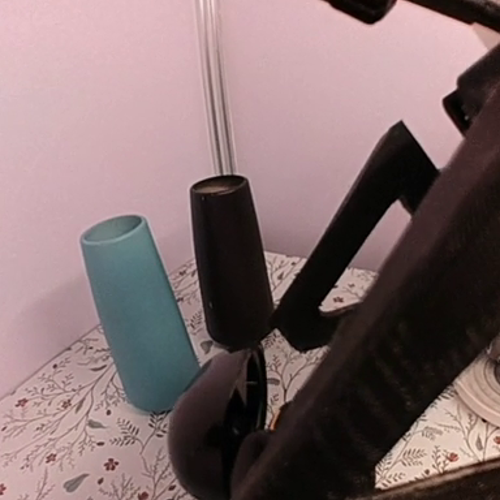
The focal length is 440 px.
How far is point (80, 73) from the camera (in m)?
0.515
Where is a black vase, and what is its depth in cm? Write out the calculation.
Position in the image: (237, 302)
Edge pixels: (197, 267), (263, 257)
Apparent span = √((263 - 197)² + (267 - 257)²) = 67 px
True span ≈ 8.3 cm
Depth = focal length · true span / apparent span = 440 · 8.3 / 67 = 54.5 cm
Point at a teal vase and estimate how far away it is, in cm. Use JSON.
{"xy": [142, 322], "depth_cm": 42.4}
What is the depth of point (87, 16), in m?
0.494
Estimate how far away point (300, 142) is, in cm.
74.4
